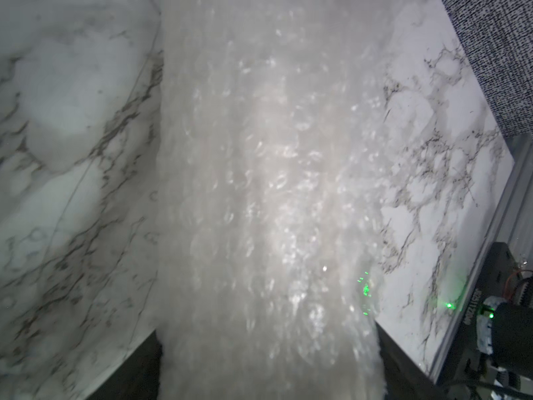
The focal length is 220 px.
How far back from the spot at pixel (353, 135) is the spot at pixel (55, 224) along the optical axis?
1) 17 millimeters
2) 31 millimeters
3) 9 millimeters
2
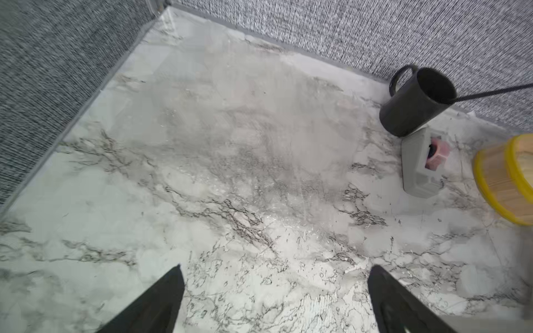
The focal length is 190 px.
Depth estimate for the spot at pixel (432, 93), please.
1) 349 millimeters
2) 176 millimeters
1
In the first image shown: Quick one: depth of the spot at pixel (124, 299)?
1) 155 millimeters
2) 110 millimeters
2
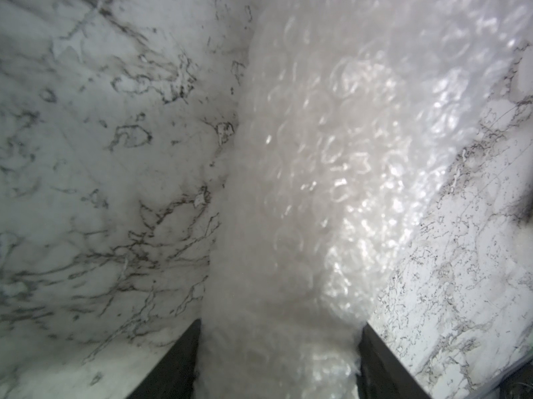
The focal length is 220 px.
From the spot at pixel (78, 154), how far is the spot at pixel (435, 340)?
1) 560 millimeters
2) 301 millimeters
2
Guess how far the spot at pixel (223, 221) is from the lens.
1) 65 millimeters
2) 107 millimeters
2
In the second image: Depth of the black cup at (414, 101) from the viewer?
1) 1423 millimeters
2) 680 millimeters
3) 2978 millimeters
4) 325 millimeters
4
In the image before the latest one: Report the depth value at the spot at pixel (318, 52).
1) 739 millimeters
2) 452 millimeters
2
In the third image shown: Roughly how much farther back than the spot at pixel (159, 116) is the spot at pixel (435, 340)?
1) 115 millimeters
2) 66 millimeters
1
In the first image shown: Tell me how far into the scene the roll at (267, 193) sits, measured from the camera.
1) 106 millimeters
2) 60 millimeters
2
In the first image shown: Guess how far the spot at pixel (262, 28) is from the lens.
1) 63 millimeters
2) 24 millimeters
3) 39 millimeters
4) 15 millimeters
1
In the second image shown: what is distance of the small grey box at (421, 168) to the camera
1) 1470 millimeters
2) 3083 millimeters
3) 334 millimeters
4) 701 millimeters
3
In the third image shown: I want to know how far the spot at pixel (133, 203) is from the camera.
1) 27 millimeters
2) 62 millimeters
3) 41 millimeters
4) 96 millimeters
4
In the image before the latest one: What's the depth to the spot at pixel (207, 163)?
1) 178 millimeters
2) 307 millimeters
2
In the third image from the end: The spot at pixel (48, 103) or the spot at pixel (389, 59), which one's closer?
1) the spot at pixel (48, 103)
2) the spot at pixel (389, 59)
1
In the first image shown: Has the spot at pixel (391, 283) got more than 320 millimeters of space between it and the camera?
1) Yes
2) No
2
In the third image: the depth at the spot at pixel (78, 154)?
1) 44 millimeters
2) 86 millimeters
2
